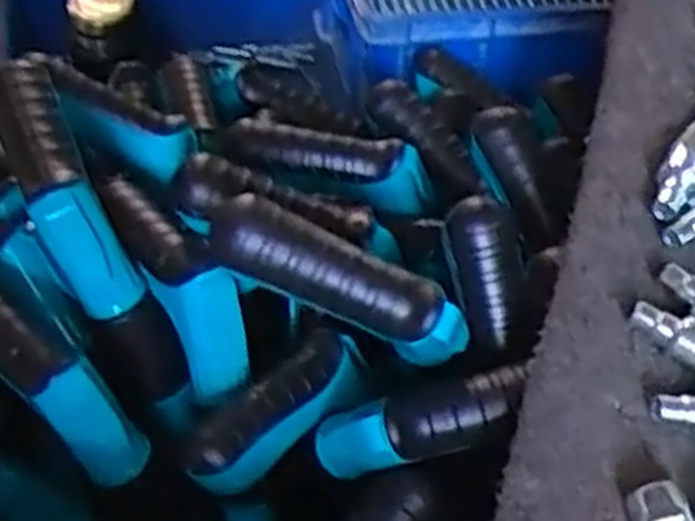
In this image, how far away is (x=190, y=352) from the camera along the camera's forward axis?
1.717 feet

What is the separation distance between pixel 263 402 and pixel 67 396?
97 millimetres

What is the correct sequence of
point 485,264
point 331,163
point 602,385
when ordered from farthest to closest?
1. point 331,163
2. point 485,264
3. point 602,385

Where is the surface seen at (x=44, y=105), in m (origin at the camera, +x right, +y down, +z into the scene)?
(-0.152, -0.078, 0.511)

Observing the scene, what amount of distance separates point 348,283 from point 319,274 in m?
0.014

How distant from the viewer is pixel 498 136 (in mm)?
592

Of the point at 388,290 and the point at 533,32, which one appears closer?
the point at 388,290

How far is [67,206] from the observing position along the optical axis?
0.469 meters

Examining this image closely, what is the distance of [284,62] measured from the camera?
1362mm

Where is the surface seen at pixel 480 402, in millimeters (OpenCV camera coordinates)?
(62, 66, 468)

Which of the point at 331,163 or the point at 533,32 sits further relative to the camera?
the point at 533,32

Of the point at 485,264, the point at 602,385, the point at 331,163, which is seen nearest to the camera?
the point at 602,385

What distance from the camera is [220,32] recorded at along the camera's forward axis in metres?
1.304

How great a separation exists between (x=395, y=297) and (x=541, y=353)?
71 mm

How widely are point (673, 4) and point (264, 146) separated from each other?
247 mm

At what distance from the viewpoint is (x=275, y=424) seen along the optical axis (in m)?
0.497

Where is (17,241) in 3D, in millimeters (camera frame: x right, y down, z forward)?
(-171, -10, 524)

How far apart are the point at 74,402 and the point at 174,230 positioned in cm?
11.5

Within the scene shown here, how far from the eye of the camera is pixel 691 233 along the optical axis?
0.471 meters

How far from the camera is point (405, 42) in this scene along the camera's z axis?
80.3cm

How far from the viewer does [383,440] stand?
0.457 m

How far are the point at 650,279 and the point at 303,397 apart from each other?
178mm

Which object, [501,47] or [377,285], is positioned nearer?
[377,285]
